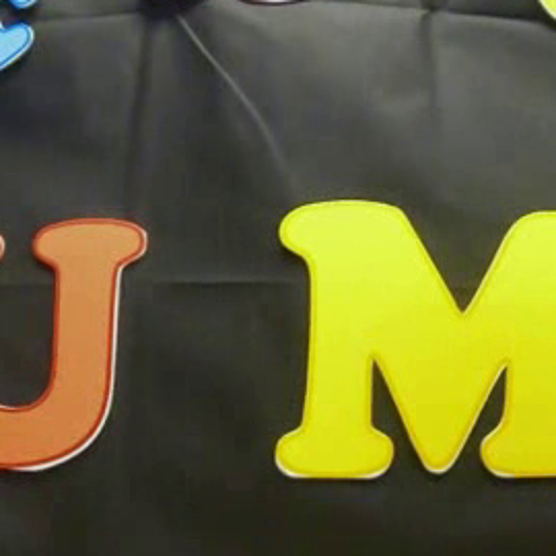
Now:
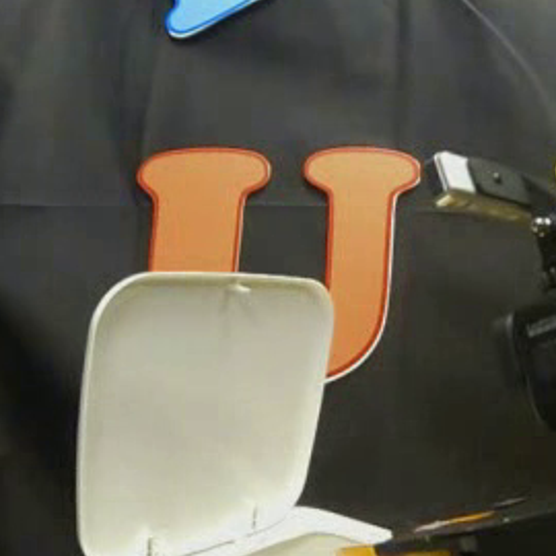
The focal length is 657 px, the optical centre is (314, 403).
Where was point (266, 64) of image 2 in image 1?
[9, 134]
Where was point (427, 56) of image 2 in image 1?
[161, 115]
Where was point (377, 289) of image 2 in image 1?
[101, 364]
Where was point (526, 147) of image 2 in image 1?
[250, 207]
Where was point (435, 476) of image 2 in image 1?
[172, 553]
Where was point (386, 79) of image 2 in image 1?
[119, 143]
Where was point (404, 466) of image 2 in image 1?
[141, 543]
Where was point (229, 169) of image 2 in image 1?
out of view
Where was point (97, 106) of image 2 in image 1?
out of view
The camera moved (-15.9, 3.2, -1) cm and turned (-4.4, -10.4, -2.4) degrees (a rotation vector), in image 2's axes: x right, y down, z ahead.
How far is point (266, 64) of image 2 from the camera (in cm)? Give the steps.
Same point in image 1: (9, 134)
Lens distortion: too large to triangulate
Depth by eye ≈ 65.8 cm
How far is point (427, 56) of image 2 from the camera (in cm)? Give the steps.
Same point in image 1: (161, 115)
Lens distortion: too large to triangulate
Depth by eye ≈ 62.5 cm
